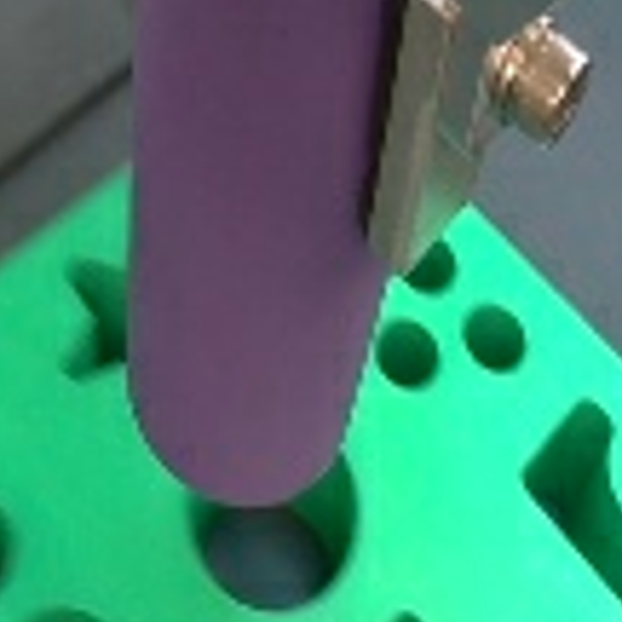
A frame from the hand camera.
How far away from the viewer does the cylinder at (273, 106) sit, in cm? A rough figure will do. Roughly 12 centimetres.
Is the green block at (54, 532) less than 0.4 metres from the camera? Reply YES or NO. YES.
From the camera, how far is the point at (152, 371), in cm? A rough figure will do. Roughly 17 centimetres.
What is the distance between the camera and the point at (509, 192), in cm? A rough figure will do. Roughly 41 centimetres.
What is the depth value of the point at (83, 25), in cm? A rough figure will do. Roughly 40 centimetres.
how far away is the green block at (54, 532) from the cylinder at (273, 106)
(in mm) Roughly 167 millimetres.
